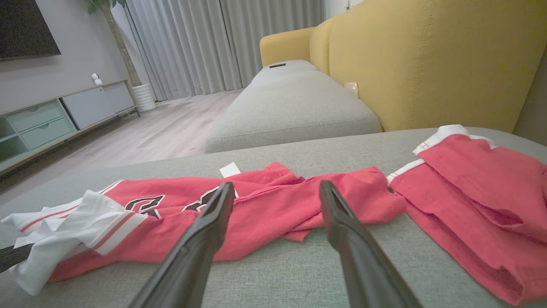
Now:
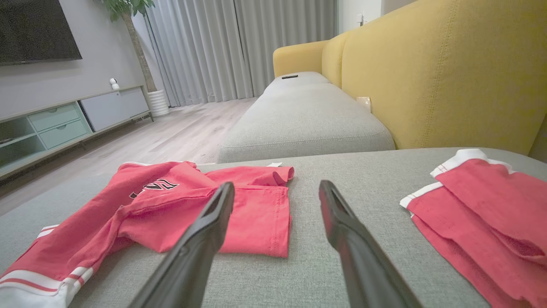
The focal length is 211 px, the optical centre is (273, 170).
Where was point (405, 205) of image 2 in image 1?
[388, 184]
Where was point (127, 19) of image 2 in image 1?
[107, 11]
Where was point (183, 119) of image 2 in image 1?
[171, 114]
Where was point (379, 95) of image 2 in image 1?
[366, 80]
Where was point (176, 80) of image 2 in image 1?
[161, 73]
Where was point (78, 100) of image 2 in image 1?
[60, 97]
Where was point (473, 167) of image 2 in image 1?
[454, 142]
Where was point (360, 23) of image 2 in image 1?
[347, 8]
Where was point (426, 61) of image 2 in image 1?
[410, 41]
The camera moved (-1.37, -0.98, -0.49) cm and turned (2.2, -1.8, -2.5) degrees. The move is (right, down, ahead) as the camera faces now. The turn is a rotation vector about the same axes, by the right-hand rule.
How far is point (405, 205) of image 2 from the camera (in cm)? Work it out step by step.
Same point in image 1: (388, 184)
Lens distortion: small
With the camera's turn undone = (388, 184) rotated by (-2.2, 1.8, 2.5) degrees = (396, 198)
Disparity in x = 396 − 405 = -9 px, too small to triangulate
Depth ≈ 23.7 cm
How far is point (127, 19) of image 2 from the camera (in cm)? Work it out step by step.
Same point in image 1: (107, 11)
Lens distortion: too large to triangulate
Depth ≈ 267.2 cm
